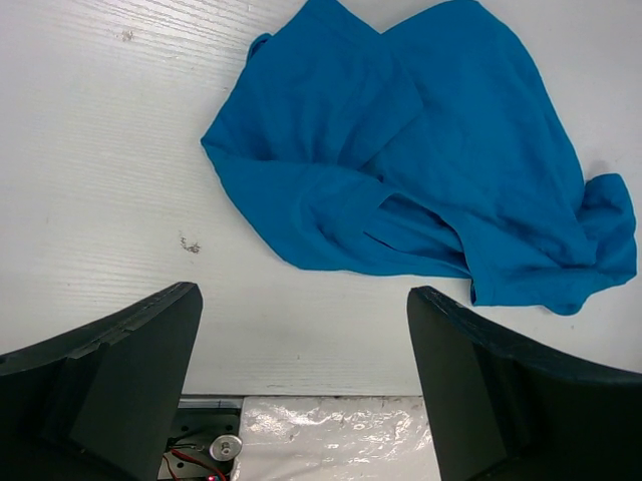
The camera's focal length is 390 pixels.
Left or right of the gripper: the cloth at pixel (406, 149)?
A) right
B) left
A) right

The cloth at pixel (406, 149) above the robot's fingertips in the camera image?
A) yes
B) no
A) yes

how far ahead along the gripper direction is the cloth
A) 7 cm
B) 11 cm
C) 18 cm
C) 18 cm

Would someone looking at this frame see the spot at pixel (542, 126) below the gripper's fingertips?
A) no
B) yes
A) no

